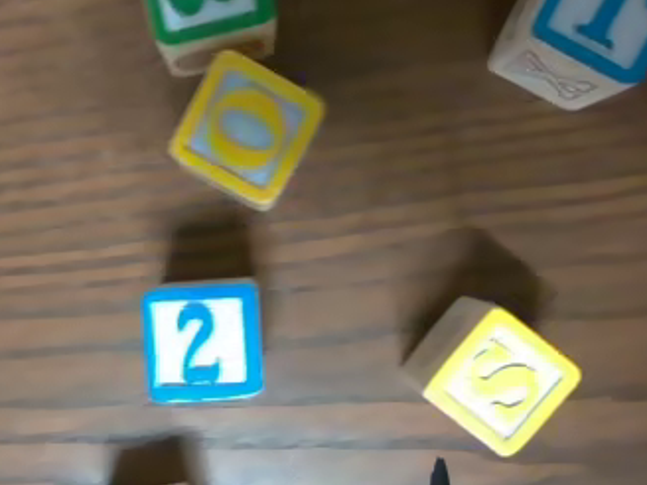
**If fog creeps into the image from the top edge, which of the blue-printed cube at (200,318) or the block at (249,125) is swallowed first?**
the block

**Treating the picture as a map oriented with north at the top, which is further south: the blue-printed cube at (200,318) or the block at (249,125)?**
the blue-printed cube

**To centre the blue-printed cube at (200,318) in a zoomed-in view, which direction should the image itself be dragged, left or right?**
right

